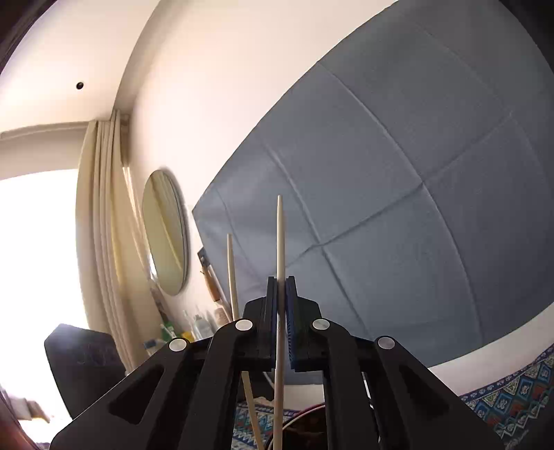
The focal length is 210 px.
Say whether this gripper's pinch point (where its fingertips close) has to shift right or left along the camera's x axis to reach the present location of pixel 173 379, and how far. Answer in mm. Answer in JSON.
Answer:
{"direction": "left", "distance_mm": 34}

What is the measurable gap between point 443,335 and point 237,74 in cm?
74.5

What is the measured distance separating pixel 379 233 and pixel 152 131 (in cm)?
114.4

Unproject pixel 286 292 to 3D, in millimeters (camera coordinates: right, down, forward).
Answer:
(5, 33, 111)

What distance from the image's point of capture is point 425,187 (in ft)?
0.815

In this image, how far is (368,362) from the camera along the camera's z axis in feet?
0.212

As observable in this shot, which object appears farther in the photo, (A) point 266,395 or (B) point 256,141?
(A) point 266,395

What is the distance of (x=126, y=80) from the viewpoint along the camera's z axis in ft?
3.389

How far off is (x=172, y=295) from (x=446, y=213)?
1.056 metres

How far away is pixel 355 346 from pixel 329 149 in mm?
338

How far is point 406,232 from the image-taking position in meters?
0.276

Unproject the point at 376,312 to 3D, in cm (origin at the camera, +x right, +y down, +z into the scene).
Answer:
(17.2, 14.1, 31.9)

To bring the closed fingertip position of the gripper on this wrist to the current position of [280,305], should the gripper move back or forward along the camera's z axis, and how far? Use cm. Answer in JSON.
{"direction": "back", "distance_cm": 1.9}

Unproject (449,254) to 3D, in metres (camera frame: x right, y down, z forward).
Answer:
(0.250, 0.035, 0.232)

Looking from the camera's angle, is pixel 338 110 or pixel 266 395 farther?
pixel 266 395

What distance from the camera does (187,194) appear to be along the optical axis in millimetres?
687

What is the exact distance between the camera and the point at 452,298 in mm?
231

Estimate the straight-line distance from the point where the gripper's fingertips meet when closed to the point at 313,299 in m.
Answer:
0.301

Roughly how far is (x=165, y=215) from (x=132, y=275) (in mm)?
481

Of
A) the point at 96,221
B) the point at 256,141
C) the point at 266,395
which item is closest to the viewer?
the point at 256,141

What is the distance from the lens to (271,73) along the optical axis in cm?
39.2

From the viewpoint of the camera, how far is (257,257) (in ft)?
1.623

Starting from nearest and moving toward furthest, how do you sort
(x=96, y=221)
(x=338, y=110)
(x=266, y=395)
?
(x=338, y=110)
(x=266, y=395)
(x=96, y=221)

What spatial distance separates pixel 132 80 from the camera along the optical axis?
104.8 centimetres

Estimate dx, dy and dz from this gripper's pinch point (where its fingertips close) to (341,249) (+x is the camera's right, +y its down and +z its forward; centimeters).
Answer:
(10.9, -0.4, 22.4)

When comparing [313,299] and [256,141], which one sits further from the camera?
[256,141]

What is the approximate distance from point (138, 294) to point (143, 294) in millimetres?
36
